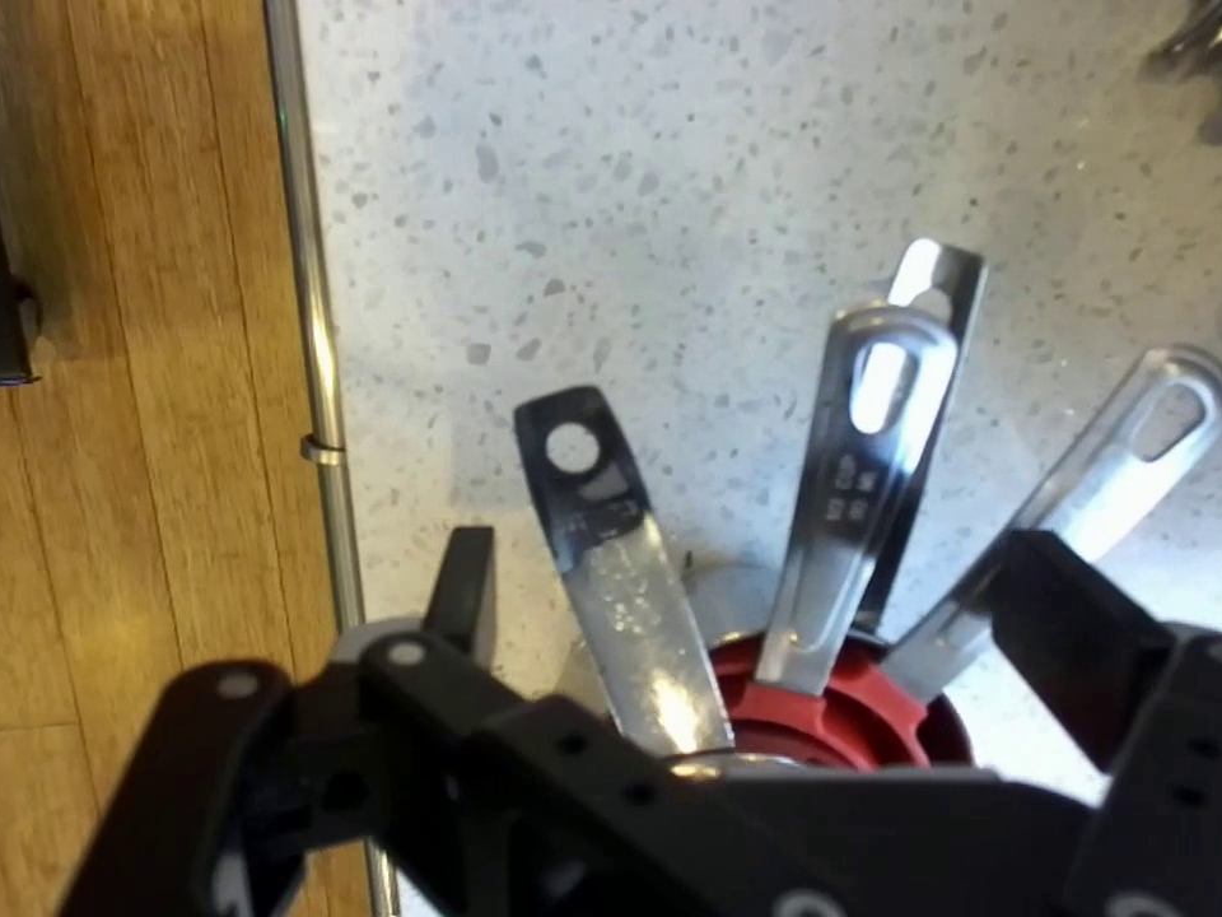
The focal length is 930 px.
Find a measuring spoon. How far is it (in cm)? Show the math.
Location: (639, 637)
Edge pixels: (569, 598), (669, 560)
Size in pixels = √((669 - 569)² + (598 - 560)²) = 107 px
Actual size ≈ 1.8 cm
Depth = focal length × actual size / size in pixels = 930 × 1.8 / 107 = 15.6 cm
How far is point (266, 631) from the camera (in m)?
1.213
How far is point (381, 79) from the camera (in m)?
0.180
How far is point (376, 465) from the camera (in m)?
0.200
